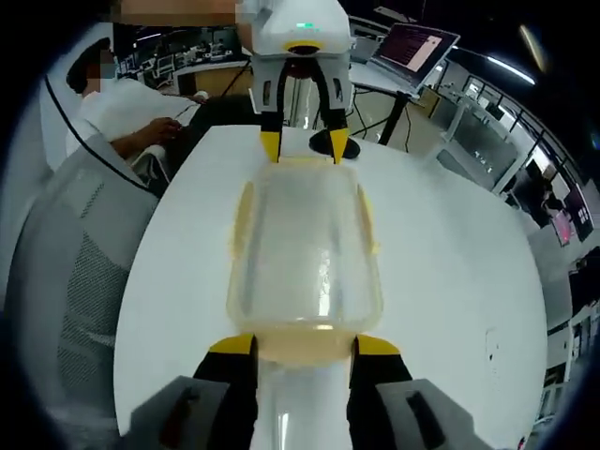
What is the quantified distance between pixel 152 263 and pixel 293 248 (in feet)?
0.668

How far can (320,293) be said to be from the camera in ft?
0.418

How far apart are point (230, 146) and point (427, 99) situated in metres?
5.327

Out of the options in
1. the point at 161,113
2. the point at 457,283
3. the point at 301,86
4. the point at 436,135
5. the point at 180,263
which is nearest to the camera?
the point at 180,263

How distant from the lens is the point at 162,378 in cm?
13.8

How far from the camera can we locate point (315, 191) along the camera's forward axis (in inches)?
6.77

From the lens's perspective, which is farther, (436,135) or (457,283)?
(436,135)

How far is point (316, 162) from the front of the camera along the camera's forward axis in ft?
0.639

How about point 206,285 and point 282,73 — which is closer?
point 282,73

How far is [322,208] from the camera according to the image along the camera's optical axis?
16.2 cm

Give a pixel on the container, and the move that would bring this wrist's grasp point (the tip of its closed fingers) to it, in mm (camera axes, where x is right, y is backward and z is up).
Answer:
[305,244], offset (-9, -17, 52)

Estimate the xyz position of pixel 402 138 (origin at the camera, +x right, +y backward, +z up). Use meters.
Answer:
(1.360, -2.148, 1.356)

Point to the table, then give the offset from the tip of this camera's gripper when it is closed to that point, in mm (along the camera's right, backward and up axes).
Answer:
(450, 272), offset (239, -131, 0)

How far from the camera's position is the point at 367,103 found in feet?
7.880

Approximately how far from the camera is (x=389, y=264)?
25.2 cm

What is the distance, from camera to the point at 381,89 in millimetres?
328

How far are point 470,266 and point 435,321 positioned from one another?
0.158 meters

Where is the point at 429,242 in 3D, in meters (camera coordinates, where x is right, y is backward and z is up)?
(0.218, -0.284, -0.005)

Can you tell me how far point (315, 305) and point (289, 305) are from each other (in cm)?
1.7

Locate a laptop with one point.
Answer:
(417,46)
